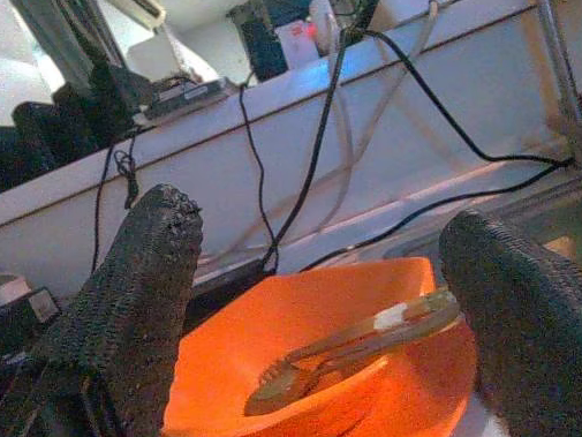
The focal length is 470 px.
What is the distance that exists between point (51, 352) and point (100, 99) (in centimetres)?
60.0

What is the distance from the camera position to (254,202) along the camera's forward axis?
56.4 centimetres

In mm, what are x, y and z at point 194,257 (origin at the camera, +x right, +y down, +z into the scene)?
(-22, 9, 104)

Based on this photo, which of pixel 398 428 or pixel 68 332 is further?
pixel 398 428

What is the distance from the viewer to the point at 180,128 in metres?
0.545

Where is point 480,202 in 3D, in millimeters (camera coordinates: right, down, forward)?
(223, -18, 554)

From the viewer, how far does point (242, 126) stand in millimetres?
545

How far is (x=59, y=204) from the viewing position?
57.7cm

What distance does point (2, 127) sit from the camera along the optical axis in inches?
25.78

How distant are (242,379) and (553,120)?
401mm

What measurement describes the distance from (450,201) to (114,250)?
0.532 m

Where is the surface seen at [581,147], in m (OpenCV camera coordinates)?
(0.305, -0.075, 0.490)

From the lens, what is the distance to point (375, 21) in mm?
528

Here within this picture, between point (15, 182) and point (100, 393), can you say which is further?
point (15, 182)

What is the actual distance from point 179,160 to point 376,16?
0.283 m

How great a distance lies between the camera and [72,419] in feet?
0.192

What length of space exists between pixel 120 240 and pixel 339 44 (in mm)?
499

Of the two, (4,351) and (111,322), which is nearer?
(111,322)

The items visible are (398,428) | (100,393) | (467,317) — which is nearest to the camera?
(100,393)

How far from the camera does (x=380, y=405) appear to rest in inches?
10.80

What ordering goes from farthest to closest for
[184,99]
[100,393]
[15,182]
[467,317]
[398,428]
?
[15,182]
[184,99]
[398,428]
[467,317]
[100,393]

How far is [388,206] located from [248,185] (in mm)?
174

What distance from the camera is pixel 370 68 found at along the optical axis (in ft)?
1.727
